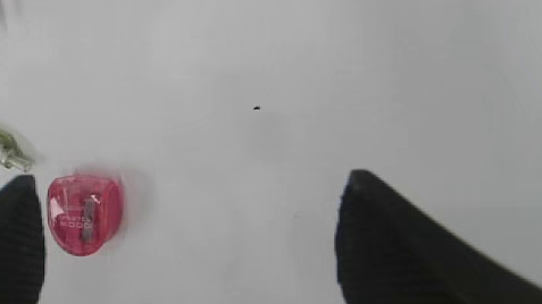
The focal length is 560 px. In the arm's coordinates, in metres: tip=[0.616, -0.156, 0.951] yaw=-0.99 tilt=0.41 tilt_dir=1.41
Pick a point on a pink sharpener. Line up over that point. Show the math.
Pink sharpener: at (84, 213)
Where the gripper would land: (279, 75)
Offset right in the picture ≈ -0.098 m
Offset up in the picture ≈ -0.074 m
Picture right, in the arm's axes = (cos(yaw), sin(yaw)) = (cos(-0.99), sin(-0.99)) = (0.549, -0.836)
Picture up, in the arm's axes = (-sin(yaw), cos(yaw)) = (0.836, 0.549)
Move = offset right × picture right + offset up × picture up = -0.098 × (0.549, -0.836) + (-0.074) × (0.836, 0.549) = (-0.116, 0.041) m
New position = tip + move = (0.616, -0.156) + (-0.116, 0.041) = (0.500, -0.115) m
Length of the move = √((-0.116)² + 0.041²) = 0.123 m
Lined up already (within 0.02 m)? 0.123 ≥ 0.02, so no
